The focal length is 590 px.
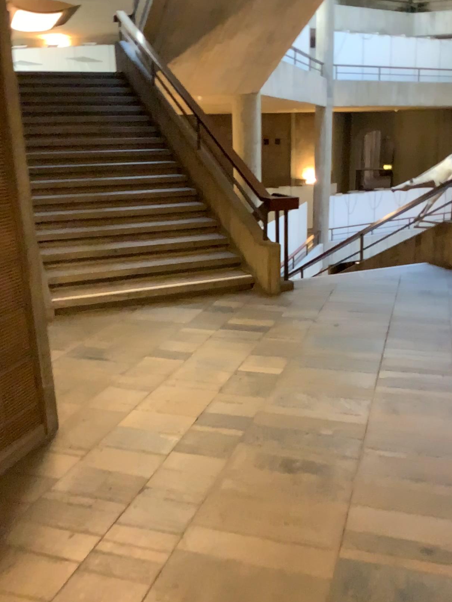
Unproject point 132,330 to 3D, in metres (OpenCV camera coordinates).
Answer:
(-0.75, 0.24, 4.80)

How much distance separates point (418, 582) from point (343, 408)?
1.34 m

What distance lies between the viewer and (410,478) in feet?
8.61

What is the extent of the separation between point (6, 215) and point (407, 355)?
268cm

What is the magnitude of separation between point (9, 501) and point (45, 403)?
61 centimetres

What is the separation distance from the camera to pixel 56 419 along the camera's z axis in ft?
10.7

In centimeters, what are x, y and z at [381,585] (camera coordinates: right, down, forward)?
(54, 98, 203)

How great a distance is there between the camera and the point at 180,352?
4278mm

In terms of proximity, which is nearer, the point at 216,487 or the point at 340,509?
the point at 340,509

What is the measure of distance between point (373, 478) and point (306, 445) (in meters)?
0.42

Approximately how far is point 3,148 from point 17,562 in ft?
5.72

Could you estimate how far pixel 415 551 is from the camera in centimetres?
218

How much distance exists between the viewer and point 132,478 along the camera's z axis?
8.96ft

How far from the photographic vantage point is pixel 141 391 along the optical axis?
3660 mm

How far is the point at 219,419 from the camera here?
326 cm

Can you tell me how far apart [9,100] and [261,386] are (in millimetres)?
2098

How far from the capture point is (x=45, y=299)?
3125 mm

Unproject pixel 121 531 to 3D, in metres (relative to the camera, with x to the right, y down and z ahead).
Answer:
(-0.42, 0.92, 2.37)

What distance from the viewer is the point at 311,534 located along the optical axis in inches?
90.6
